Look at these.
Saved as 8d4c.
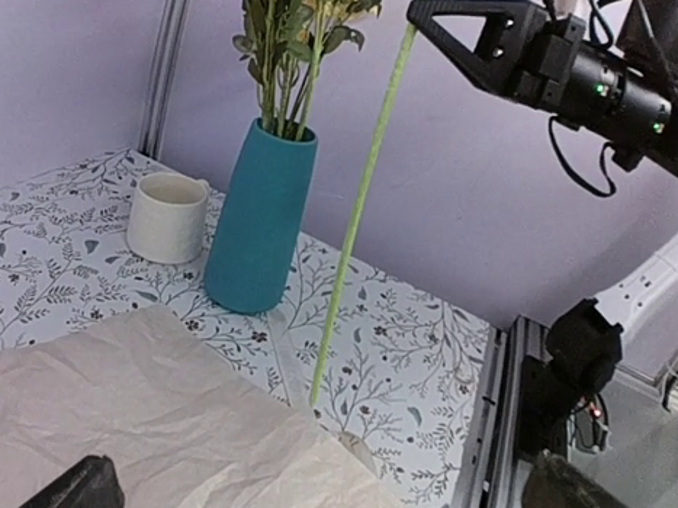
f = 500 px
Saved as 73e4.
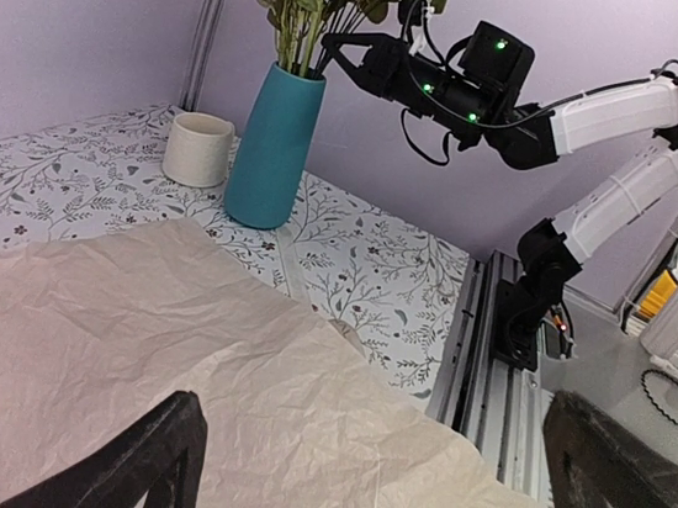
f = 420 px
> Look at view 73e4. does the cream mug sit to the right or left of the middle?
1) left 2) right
1
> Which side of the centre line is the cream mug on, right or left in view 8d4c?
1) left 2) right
1
